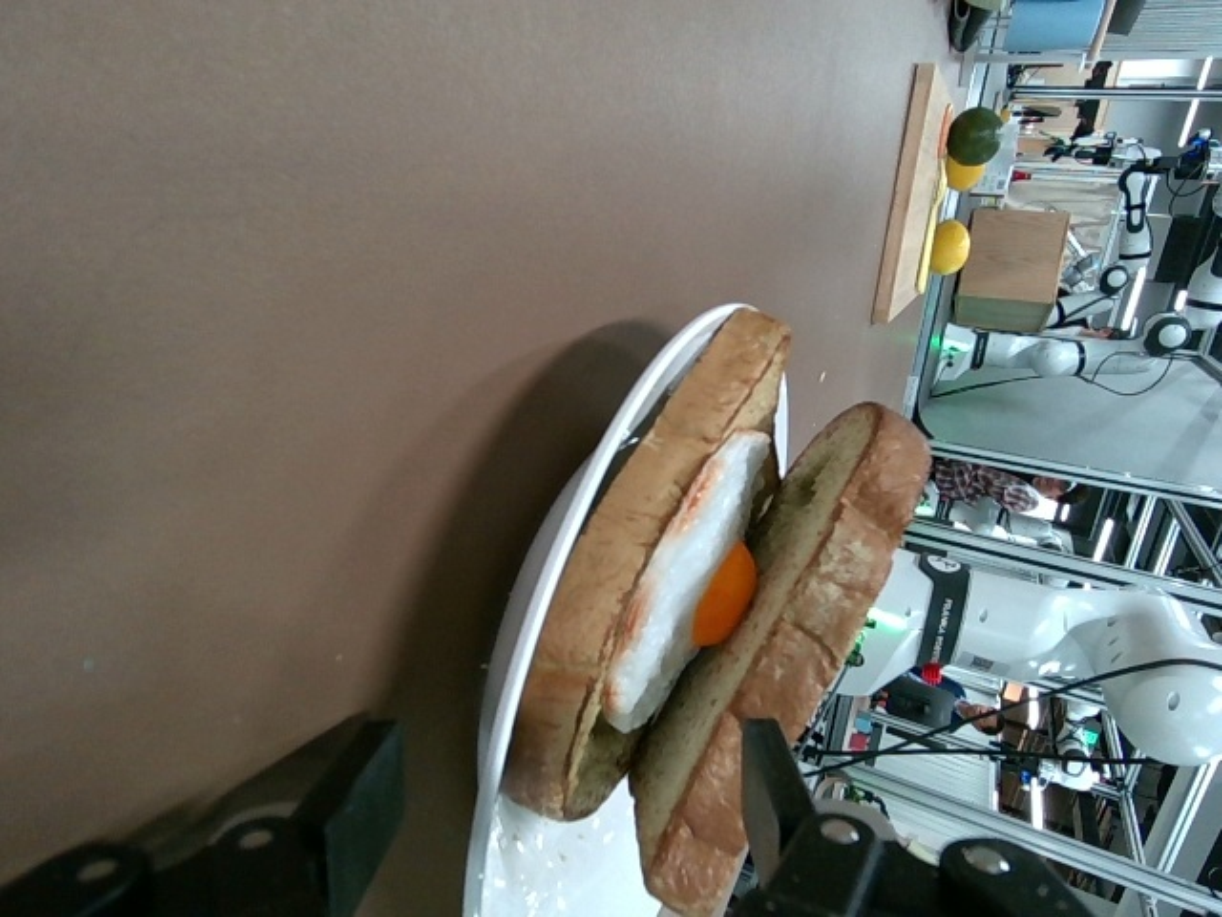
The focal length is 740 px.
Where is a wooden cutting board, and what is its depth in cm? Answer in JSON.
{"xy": [913, 191], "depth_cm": 73.2}
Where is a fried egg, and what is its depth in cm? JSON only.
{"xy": [694, 591], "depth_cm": 19.4}
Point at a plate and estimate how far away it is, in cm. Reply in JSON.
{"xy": [531, 864], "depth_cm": 20.6}
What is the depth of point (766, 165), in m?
0.321
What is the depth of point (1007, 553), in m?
1.421
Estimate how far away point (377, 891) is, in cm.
16.4
